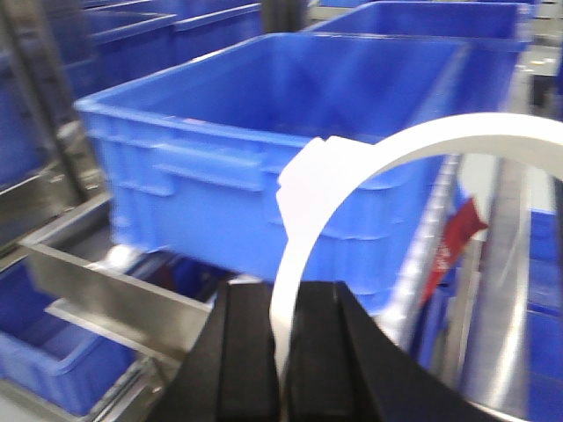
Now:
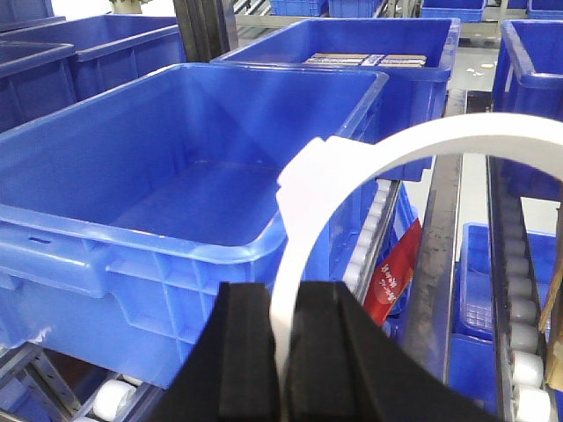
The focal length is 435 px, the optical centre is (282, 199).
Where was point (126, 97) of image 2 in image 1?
[232, 57]
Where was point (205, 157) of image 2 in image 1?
[285, 121]
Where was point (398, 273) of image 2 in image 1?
[451, 245]
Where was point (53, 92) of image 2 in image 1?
[154, 57]
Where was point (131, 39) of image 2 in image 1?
[217, 14]
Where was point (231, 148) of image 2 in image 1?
[311, 112]
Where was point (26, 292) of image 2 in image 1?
[180, 197]
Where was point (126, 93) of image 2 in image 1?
[233, 54]
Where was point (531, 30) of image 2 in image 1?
out of view
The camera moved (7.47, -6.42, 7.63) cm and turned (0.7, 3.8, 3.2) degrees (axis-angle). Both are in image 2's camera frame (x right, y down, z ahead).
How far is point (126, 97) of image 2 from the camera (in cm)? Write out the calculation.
Match in image 1: (232, 57)
Lens distortion: small
Corrected for the turn = (232, 57) rotated by (-0.7, -3.8, -3.2) degrees = (195, 65)
Shift in x = 195 - 126 = 69 px
Pixels from centre = 195 - 282 = -87 px
Depth = (focal length · move right - pixels from centre · move ahead) / shift = (435 · 7.47 - (-87) · 7.63) / 69 = (3249.45 - (-663.81)) / 69 = 3913.26 / 69 = 56.7 cm
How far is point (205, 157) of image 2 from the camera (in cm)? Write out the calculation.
Match in image 1: (285, 121)
Lens distortion: small
Corrected for the turn = (285, 121) rotated by (-0.7, -3.8, -3.2) degrees = (252, 127)
Shift in x = 252 - 205 = 47 px
Pixels from centre = 252 - 282 = -30 px
Depth = (focal length · move right - pixels from centre · move ahead) / shift = (435 · 7.47 - (-30) · 7.63) / 47 = (3249.45 - (-228.9)) / 47 = 3478.35 / 47 = 74.0 cm
